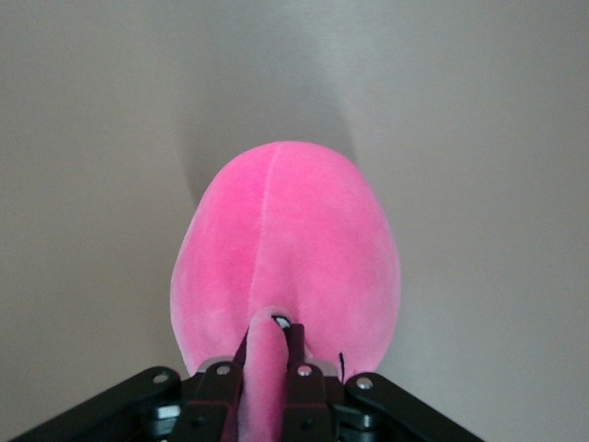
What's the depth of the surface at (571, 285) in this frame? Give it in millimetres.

333 millimeters.

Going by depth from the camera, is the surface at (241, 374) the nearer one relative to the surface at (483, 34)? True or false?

True.

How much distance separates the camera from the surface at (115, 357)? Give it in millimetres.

378 millimeters.

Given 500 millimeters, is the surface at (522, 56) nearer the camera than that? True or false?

True.

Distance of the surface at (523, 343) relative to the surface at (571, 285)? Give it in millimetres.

71 millimeters.

